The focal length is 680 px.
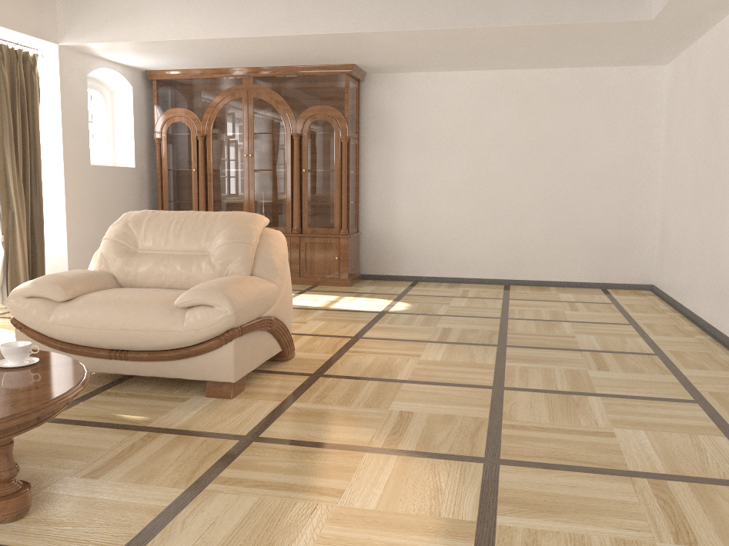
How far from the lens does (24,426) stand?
2.05 meters

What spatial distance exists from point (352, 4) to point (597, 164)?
10.4 feet

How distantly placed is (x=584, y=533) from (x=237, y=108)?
20.3 ft

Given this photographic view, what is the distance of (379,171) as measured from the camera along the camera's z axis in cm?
765

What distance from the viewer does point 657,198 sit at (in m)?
7.06

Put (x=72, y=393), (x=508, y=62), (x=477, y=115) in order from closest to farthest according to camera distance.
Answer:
(x=72, y=393)
(x=508, y=62)
(x=477, y=115)

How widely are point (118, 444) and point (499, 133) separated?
221 inches

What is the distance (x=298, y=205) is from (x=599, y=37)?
132 inches

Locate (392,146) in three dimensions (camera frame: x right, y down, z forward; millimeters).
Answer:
(317, -1407, 7583)

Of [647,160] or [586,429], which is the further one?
[647,160]

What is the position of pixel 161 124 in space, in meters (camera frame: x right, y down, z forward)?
(-2.25, -1.65, 7.53)

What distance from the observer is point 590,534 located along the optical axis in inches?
82.5

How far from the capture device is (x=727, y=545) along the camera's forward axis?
6.68 feet

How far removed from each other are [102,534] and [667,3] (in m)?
4.62

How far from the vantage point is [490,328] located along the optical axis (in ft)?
16.9

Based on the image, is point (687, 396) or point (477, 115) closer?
point (687, 396)

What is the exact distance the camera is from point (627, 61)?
673cm

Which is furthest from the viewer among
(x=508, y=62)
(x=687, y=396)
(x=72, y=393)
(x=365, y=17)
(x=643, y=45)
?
(x=508, y=62)

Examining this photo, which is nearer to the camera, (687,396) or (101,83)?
(687,396)

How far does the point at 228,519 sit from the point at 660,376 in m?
2.72

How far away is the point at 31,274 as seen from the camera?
609 centimetres

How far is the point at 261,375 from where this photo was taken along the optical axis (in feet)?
12.5

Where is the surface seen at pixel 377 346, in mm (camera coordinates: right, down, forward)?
(87, 489, 4539)
